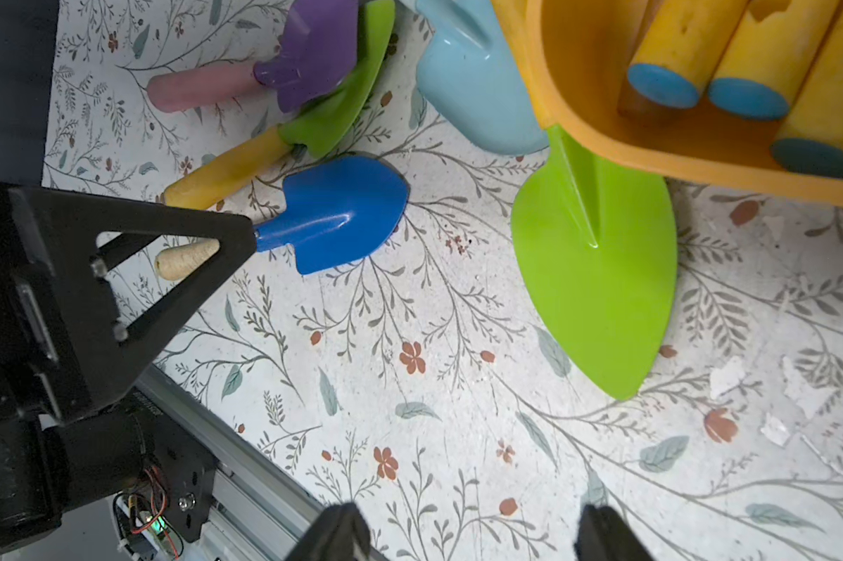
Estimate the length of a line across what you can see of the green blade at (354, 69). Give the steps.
Actual size ≈ 9.6 cm
Edges: (303, 144), (395, 10)
Size in pixels = √((395 - 303)² + (144 - 10)²) = 163 px
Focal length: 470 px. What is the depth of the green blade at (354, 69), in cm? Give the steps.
Distance = focal length × actual size / size in pixels = 470 × 9.6 / 163 = 27.7 cm
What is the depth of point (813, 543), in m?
0.177
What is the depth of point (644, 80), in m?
0.160
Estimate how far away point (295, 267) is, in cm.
32.1
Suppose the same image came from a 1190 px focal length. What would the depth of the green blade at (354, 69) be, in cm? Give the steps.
Distance = focal length × actual size / size in pixels = 1190 × 9.6 / 163 = 70.1 cm
